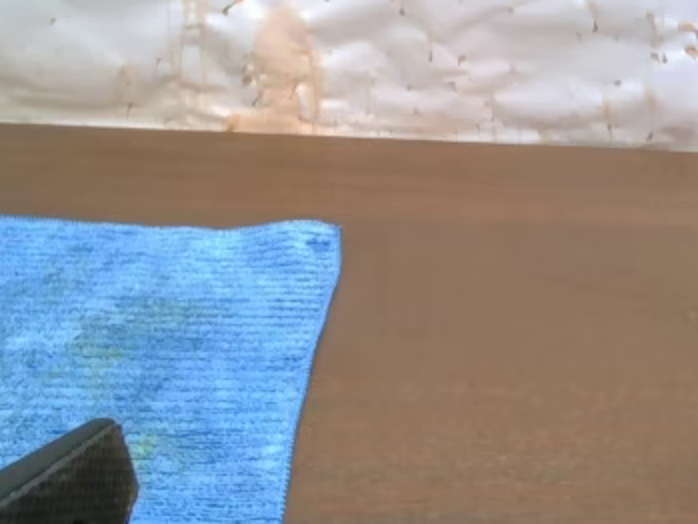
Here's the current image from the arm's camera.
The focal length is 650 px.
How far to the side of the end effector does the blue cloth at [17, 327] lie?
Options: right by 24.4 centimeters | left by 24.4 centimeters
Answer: left by 24.4 centimeters
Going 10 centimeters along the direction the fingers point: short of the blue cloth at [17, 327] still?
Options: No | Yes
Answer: Yes
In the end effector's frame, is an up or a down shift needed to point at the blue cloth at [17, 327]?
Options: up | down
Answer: down
